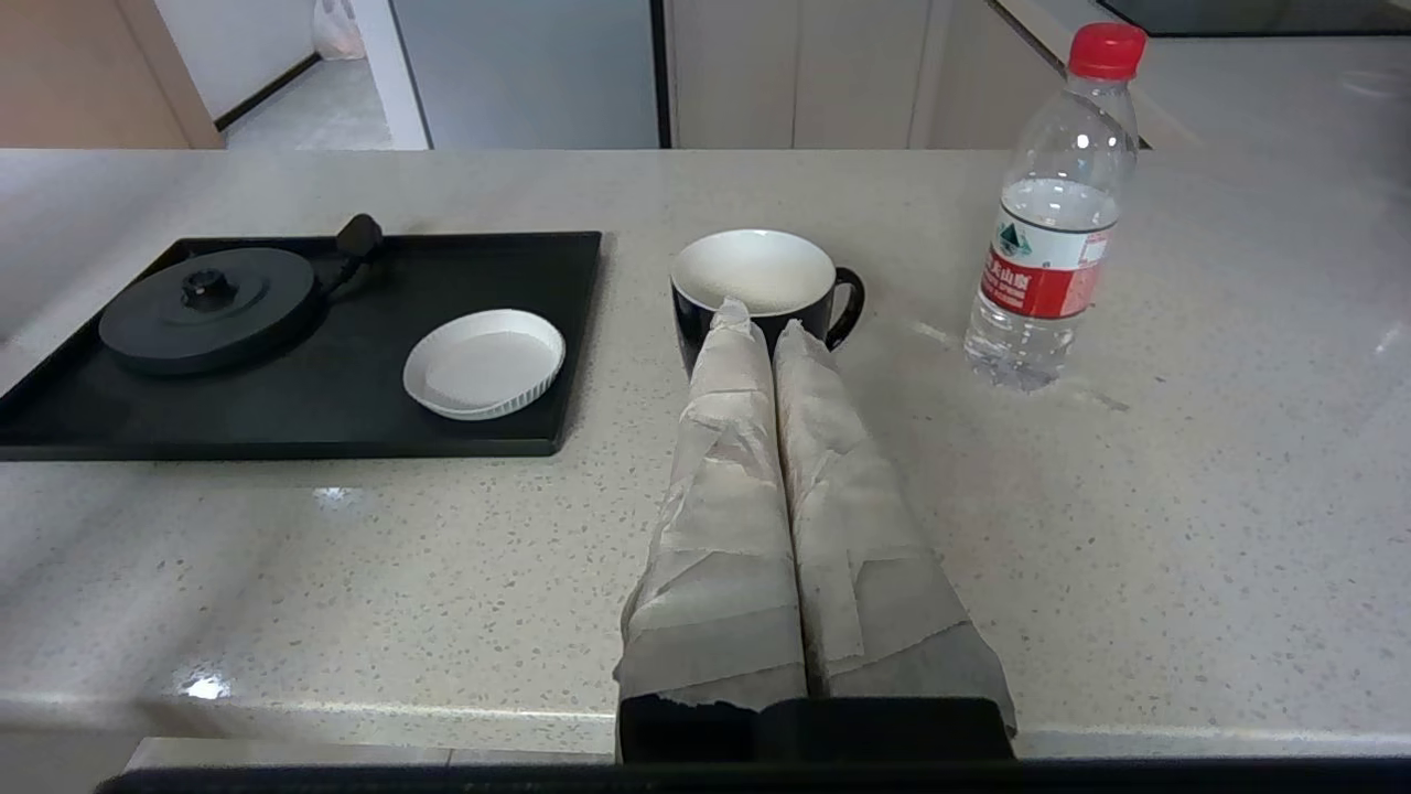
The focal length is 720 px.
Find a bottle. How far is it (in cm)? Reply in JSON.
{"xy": [1048, 221], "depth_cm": 37.0}
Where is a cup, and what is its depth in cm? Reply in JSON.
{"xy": [760, 280], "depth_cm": 42.1}
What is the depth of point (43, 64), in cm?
214.0
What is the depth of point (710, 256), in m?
0.413
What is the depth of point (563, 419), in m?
0.438
